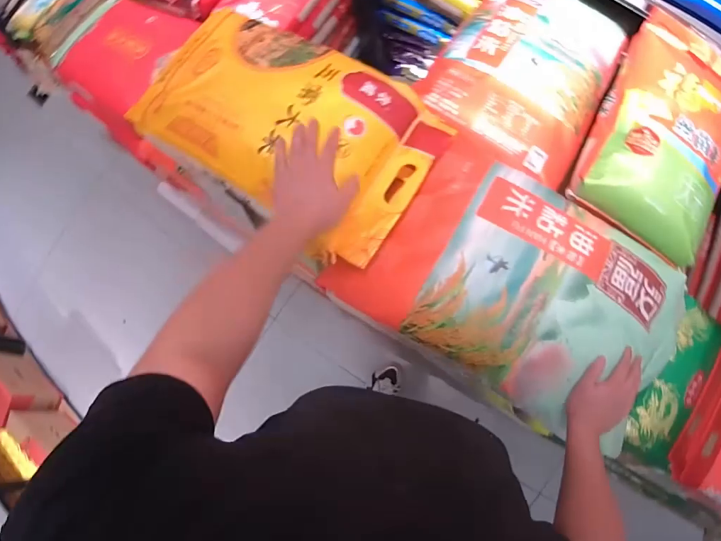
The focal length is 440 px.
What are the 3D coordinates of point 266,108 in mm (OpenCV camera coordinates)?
(-145, -249, 631)

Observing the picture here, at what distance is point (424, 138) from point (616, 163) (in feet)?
1.146

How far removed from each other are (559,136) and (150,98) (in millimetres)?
799

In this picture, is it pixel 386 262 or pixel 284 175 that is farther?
pixel 386 262

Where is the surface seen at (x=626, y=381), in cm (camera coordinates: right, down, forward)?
(41.4, 17.6, 57.4)

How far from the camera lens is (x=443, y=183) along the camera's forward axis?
0.728 m

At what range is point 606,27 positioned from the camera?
0.847 m

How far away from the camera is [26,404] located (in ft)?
4.713

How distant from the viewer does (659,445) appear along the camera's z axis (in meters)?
0.774

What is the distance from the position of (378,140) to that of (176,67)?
0.401 meters

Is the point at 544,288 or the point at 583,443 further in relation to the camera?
the point at 544,288

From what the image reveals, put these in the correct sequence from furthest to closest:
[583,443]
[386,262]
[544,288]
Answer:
[386,262] > [544,288] > [583,443]

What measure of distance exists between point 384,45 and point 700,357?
1.623 meters

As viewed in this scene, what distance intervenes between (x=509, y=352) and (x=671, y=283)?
1.174 feet

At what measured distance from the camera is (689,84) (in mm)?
630

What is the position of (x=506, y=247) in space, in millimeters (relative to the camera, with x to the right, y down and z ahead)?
(230, -34, 659)

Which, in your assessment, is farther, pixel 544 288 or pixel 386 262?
pixel 386 262

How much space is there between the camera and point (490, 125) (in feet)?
2.686

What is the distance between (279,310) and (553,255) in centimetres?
130.8

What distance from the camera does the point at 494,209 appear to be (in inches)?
26.80

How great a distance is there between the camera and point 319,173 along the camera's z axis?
1.999 feet

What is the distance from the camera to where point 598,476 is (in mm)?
469

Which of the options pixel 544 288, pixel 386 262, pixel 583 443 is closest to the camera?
pixel 583 443
